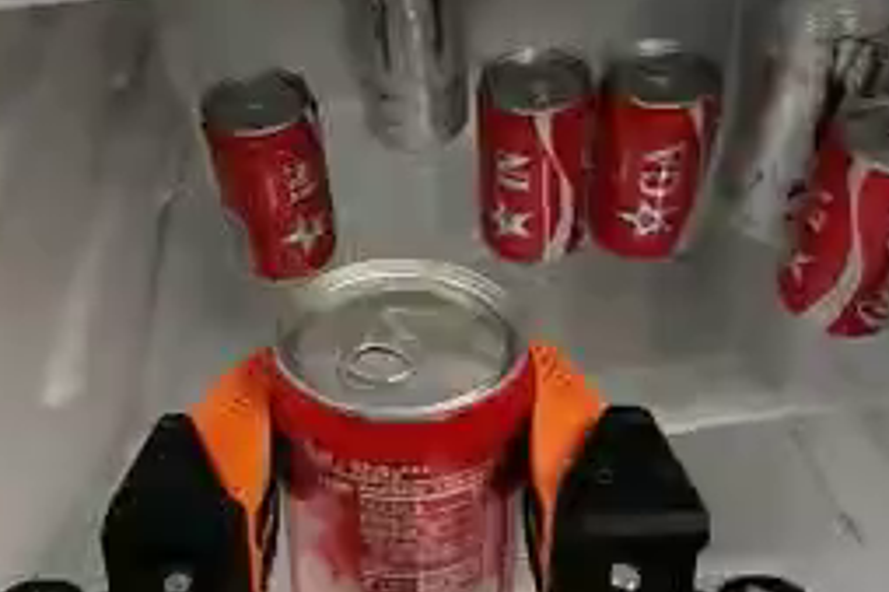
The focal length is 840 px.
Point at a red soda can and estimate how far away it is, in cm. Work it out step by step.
Pixel: (537, 92)
Edges: (535, 50), (535, 260)
Size in pixels = 260 - 50 = 210 px
Actual size ≈ 10.4 cm
Depth = focal length * actual size / size in pixels = 840 * 10.4 / 210 = 41.6 cm
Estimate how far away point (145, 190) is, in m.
0.454
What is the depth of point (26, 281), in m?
0.307
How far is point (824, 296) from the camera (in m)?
0.380
